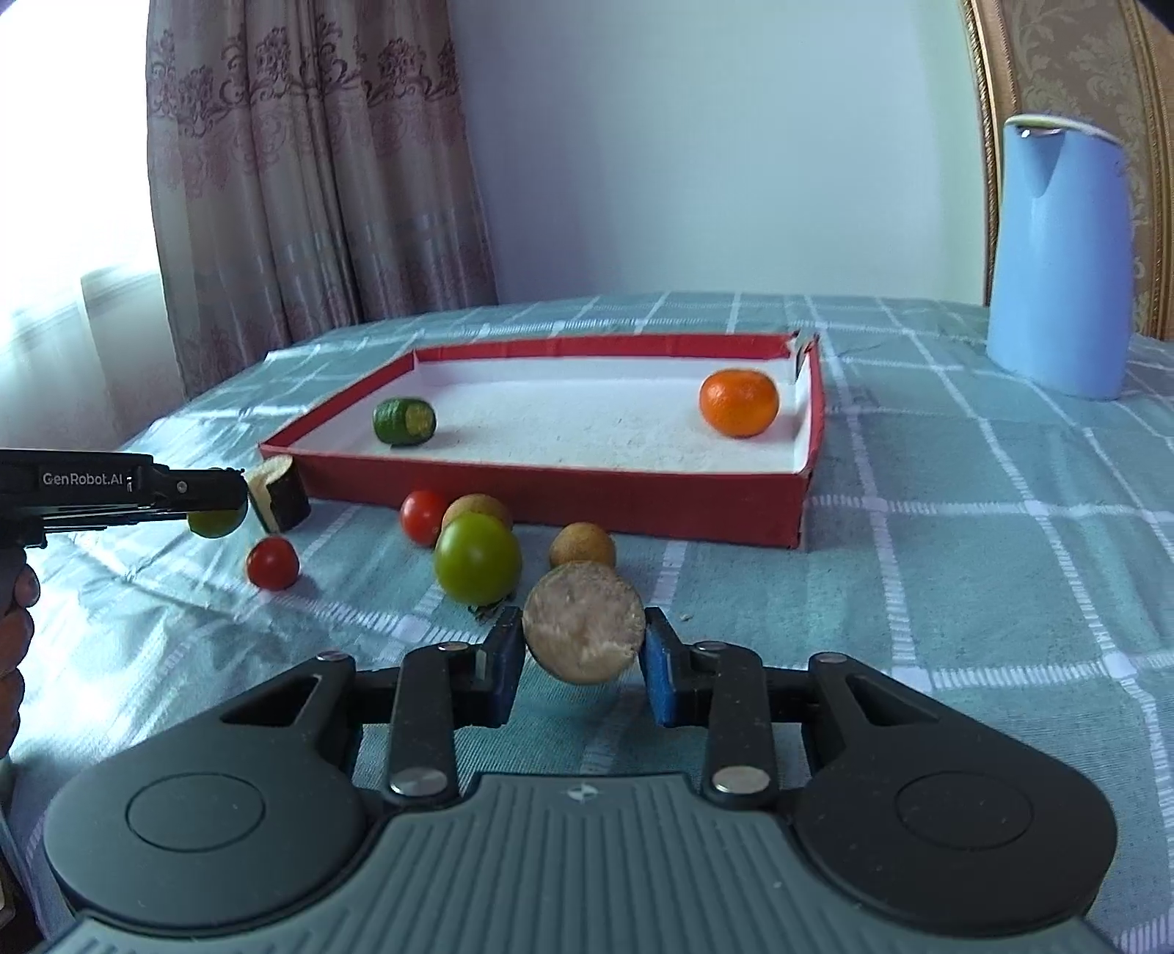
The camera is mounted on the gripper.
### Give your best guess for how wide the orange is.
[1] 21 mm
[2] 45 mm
[2] 45 mm

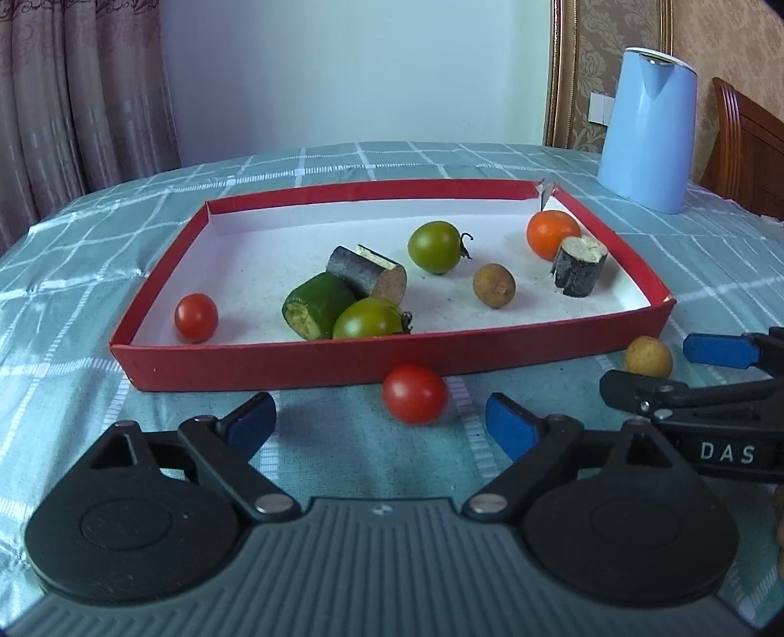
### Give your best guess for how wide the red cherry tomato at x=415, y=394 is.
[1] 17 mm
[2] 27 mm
[2] 27 mm

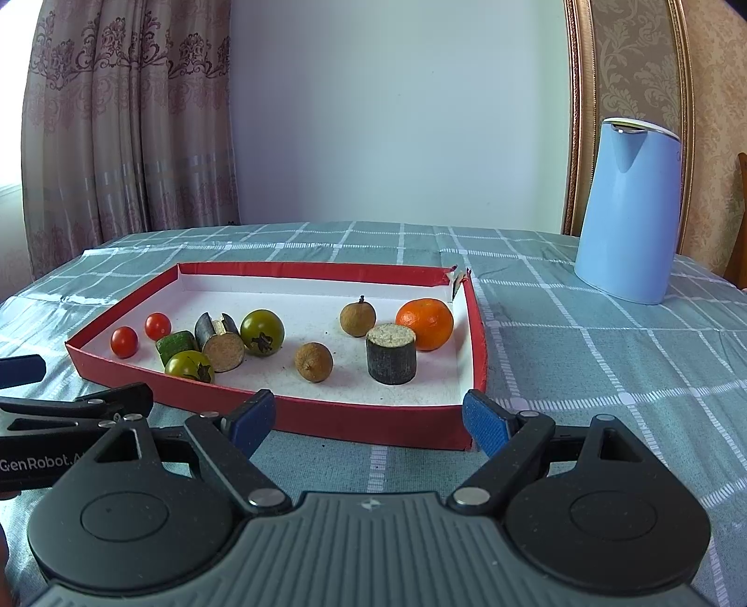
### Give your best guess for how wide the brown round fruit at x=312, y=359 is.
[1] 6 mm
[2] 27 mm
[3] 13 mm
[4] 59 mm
[2] 27 mm

